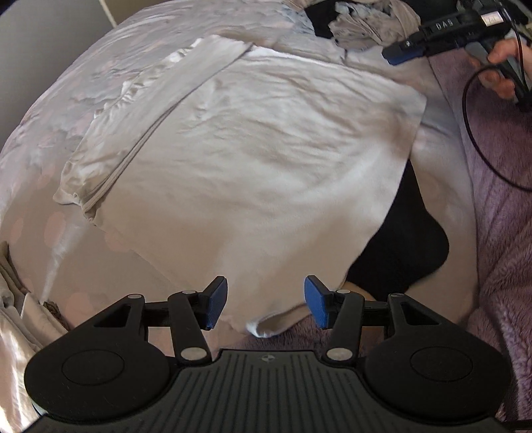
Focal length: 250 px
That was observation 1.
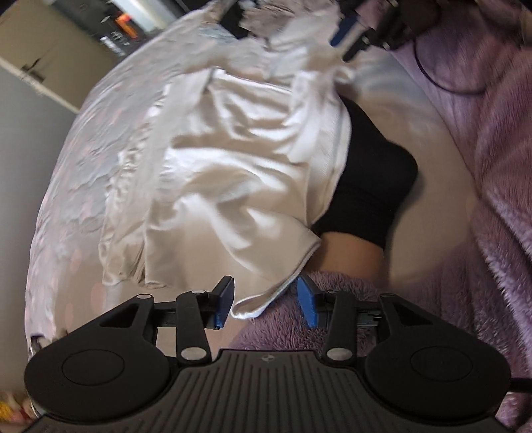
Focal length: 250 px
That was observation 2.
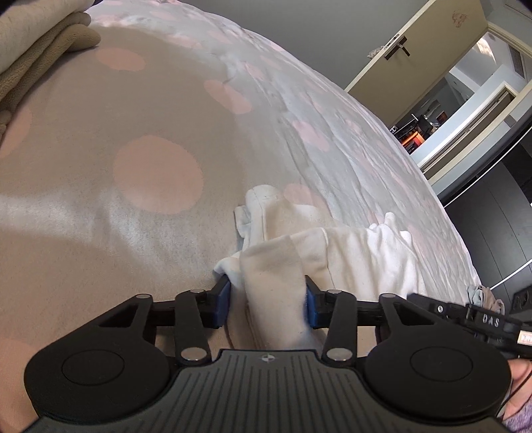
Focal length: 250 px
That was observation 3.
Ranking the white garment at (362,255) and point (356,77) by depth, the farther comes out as point (356,77).
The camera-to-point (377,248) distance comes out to 216 mm.
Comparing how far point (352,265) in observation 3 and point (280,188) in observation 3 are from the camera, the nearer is point (352,265) in observation 3.
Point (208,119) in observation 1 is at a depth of 352 mm.
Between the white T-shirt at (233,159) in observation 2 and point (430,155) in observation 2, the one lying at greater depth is the white T-shirt at (233,159) in observation 2.
